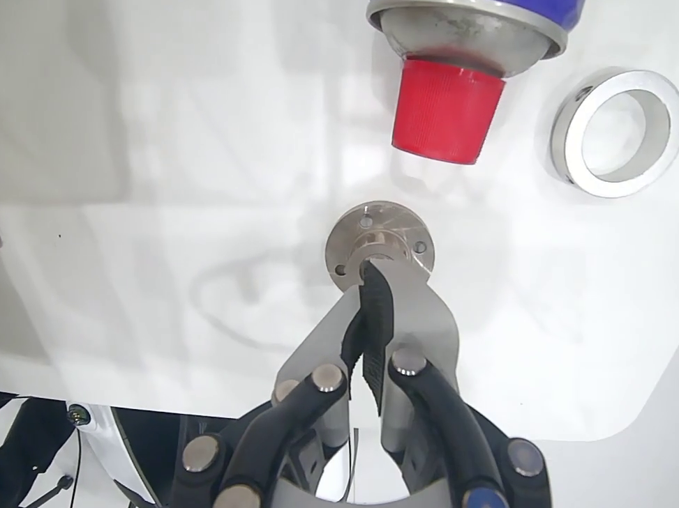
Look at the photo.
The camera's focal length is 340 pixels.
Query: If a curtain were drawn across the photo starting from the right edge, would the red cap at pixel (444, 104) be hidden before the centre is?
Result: yes
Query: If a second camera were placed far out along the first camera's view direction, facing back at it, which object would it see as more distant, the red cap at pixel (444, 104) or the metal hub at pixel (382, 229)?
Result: the red cap
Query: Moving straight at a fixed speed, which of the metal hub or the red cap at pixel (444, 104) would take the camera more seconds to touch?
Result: the metal hub
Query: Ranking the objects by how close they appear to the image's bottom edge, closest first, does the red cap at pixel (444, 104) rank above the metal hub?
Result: no
